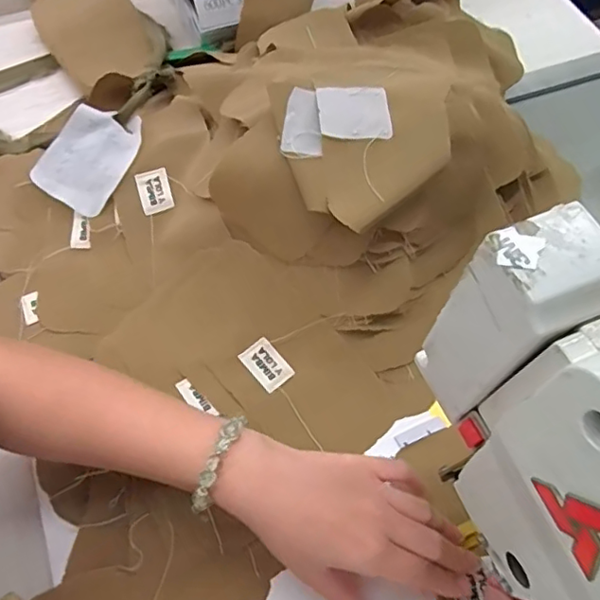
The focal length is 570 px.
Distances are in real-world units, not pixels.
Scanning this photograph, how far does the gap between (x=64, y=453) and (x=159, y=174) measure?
25.2 centimetres

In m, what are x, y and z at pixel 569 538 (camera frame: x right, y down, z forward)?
(0.103, 0.091, 0.225)

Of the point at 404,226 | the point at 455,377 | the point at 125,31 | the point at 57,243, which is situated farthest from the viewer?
the point at 125,31

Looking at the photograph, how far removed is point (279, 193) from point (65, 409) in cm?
21.2

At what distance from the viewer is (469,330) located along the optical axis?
26.4cm

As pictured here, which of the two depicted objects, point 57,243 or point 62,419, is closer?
point 62,419

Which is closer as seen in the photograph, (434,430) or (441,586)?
(441,586)

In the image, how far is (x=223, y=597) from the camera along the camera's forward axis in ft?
1.237

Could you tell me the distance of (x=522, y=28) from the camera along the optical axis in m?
0.750

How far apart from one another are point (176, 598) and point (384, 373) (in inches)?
8.52

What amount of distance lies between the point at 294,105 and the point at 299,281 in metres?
0.133

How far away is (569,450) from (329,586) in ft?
0.676

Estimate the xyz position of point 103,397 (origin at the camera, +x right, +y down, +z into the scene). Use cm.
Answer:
(-12.2, 6.1, 35.3)

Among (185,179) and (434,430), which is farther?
(185,179)

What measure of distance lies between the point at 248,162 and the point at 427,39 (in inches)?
11.08

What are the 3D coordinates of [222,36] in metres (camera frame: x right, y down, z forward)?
(-0.085, -0.290, 0.617)

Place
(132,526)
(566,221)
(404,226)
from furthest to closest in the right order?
(404,226), (132,526), (566,221)

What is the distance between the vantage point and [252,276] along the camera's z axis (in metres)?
0.456

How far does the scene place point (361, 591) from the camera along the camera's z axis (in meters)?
0.362

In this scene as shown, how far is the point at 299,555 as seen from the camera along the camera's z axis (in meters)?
0.346

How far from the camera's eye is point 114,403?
0.352m

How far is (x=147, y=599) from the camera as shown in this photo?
371mm

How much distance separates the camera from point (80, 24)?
2.071 feet
